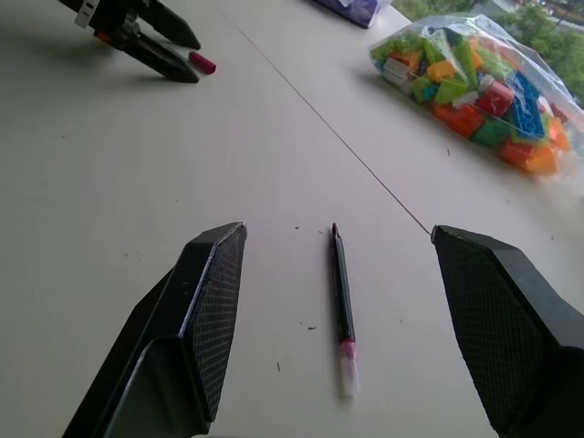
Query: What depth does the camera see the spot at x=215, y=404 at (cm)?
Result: Roughly 7.3cm.
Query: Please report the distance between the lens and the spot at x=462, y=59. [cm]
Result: Estimated at 43.6cm.
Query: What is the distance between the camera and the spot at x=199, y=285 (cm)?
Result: Somewhere near 6.7cm.
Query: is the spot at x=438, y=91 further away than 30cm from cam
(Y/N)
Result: Y
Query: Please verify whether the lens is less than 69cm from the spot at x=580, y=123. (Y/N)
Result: Y
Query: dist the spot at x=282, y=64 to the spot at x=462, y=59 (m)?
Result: Estimated: 0.221m.
